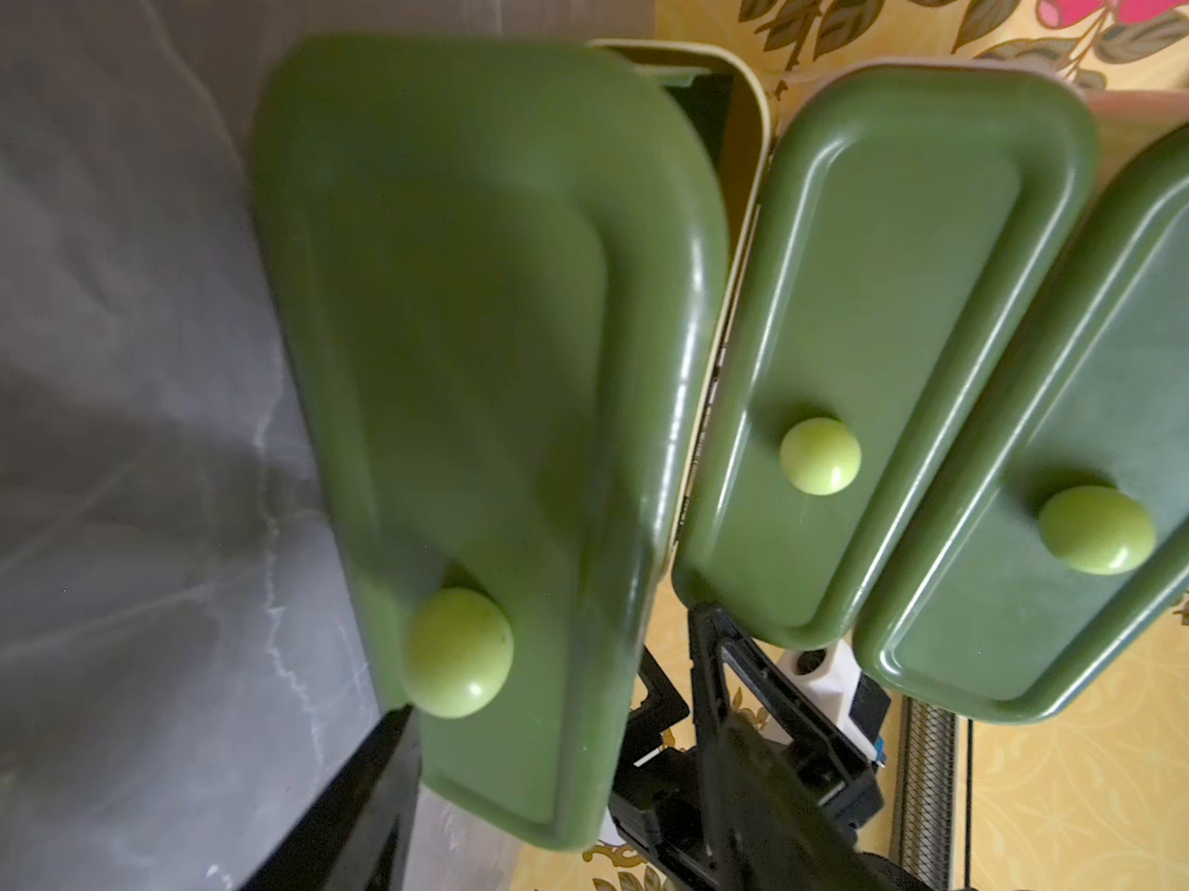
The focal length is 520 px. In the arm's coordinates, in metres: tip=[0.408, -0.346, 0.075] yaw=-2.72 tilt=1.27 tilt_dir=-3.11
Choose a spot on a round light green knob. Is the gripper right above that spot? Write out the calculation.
Round light green knob: at (456, 652)
Spot straight below the gripper: (456, 700)
Offset right in the image ≈ 0.006 m
Offset up in the image ≈ 0.007 m
Image right, in the arm's axes = (cos(yaw), sin(yaw)) = (cos(-2.72), sin(-2.72)) = (-0.912, -0.409)
Image up, in the arm's axes = (-sin(yaw), cos(yaw)) = (0.409, -0.912)
Move = offset right * image right + offset up * image up = 0.006 * (-0.912, -0.409) + 0.007 * (0.409, -0.912) = (-0.003, -0.009) m
Goal = tip + move = (0.408, -0.346) + (-0.003, -0.009) = (0.405, -0.355) m
Length of the move = sqrt((-0.003)^2 + (-0.009)^2) = 0.009 m
Lined up (within 0.02 m)? 0.009 < 0.02, so yes
